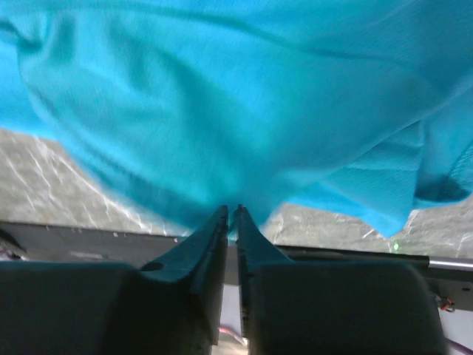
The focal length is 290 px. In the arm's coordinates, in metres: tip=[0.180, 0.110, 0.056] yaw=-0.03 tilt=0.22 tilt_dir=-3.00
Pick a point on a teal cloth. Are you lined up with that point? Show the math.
Teal cloth: at (199, 105)
Where the gripper would land: (240, 182)
Offset right in the image: about -0.021 m
Offset up in the image: about 0.042 m
Image right, in the arm's axes = (cos(yaw), sin(yaw)) = (cos(-0.03), sin(-0.03)) = (1.000, -0.030)
Image up, in the arm's axes = (-sin(yaw), cos(yaw)) = (0.030, 1.000)
Move = offset right * image right + offset up * image up = -0.021 * (1.000, -0.030) + 0.042 * (0.030, 1.000) = (-0.020, 0.043) m
Target = tip + move = (0.180, 0.110) + (-0.020, 0.043) = (0.160, 0.153) m
Distance to move = sqrt((-0.020)^2 + 0.043^2) = 0.047 m
Lined up (within 0.02 m)? 0.047 >= 0.02, so no
